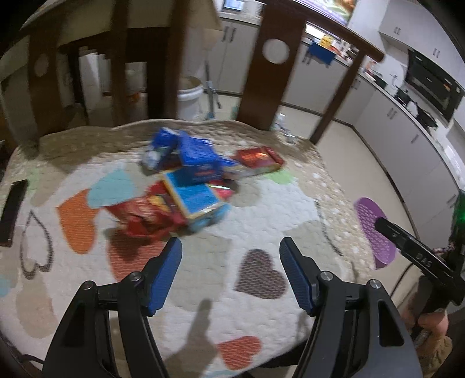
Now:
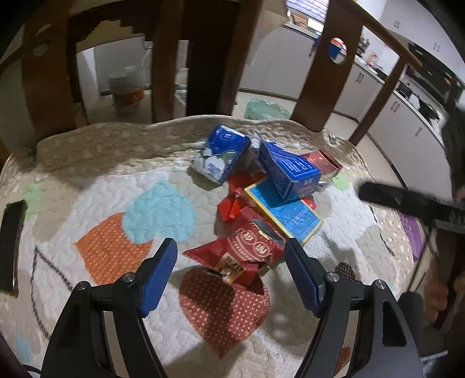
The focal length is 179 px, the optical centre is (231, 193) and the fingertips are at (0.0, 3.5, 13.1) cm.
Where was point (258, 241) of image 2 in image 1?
[145, 204]
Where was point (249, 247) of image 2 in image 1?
[136, 206]
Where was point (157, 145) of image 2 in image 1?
[119, 143]
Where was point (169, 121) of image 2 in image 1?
[125, 125]
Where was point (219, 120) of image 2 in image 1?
[164, 123]
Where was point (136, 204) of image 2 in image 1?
[98, 184]
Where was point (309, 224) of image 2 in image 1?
[205, 202]
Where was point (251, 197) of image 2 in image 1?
[164, 179]
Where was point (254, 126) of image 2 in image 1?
[196, 126]
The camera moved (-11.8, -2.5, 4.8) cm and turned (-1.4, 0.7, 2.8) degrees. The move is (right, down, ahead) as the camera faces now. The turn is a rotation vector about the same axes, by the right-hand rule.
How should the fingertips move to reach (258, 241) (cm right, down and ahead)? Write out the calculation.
Same point in image 1: (145, 204)
Lens distortion: too large to triangulate
Depth by eye ≈ 13.2 cm
Right of the camera = (x - centre x) × depth / focal length = (258 - 231) × 13.2 / 179 = 2.0 cm
Down from the camera = (y - centre y) × depth / focal length = (241 - 193) × 13.2 / 179 = 3.5 cm
Offset = (right, down, depth) - fingertips = (2.0, 3.5, 13.2) - (0.0, 3.5, 13.1) = (2.0, 0.0, 0.1) cm
Between the fingers? maybe
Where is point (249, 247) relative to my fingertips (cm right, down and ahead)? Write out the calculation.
Same point in image 1: (136, 206)
Lens distortion: too large to triangulate
Depth by eye ≈ 12.5 cm
Right of the camera = (x - centre x) × depth / focal length = (249 - 231) × 12.5 / 179 = 1.3 cm
Down from the camera = (y - centre y) × depth / focal length = (247 - 193) × 12.5 / 179 = 3.8 cm
Offset = (right, down, depth) - fingertips = (1.3, 3.8, 12.5) - (0.0, 3.5, 13.1) = (1.3, 0.3, -0.6) cm
Between the fingers? yes
